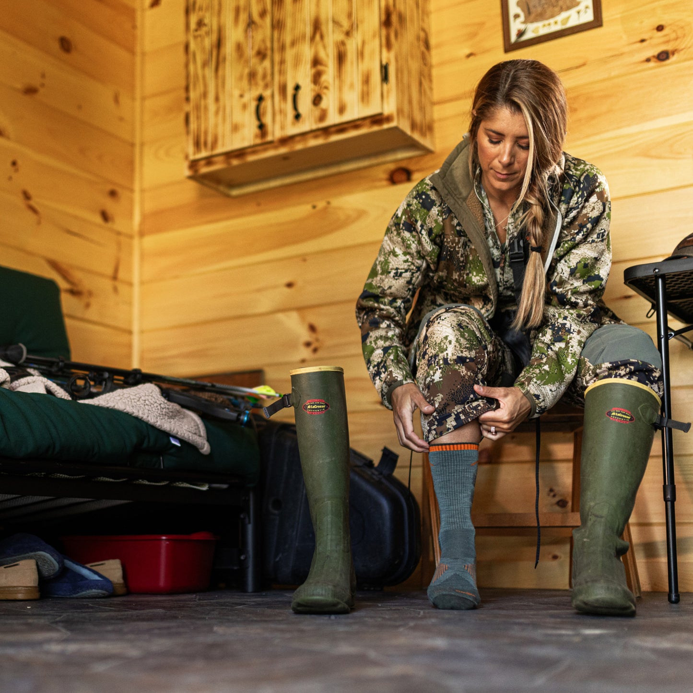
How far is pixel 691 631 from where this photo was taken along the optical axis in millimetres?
940

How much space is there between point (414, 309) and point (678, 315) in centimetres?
55

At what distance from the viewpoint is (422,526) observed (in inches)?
81.0

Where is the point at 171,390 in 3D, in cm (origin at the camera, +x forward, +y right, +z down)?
(171, -36, 9)

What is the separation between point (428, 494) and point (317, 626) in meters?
0.88

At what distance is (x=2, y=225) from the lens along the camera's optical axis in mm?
2291

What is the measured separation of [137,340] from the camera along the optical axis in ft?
8.80

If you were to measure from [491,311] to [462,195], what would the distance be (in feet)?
0.74

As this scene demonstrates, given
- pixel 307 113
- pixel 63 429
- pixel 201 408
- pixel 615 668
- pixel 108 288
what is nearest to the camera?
pixel 615 668

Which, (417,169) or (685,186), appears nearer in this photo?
(685,186)

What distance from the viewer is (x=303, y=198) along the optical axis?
7.99 ft

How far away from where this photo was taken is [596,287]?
148 centimetres

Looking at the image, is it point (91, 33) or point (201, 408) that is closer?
point (201, 408)

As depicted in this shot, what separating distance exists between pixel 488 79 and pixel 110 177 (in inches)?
61.5

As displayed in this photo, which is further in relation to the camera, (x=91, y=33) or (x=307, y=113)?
(x=91, y=33)

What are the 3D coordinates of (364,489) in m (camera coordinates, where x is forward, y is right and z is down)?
(1.75, 0.04, 0.31)

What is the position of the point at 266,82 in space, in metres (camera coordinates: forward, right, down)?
(2.28, -0.22, -0.73)

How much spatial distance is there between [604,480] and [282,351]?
4.47 feet

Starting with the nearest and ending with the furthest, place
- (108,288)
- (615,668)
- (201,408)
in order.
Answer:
(615,668) → (201,408) → (108,288)

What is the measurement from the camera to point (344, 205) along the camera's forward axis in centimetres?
236

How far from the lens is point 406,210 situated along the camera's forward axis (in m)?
1.60

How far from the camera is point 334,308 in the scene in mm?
2332

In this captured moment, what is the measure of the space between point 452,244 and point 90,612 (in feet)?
2.98
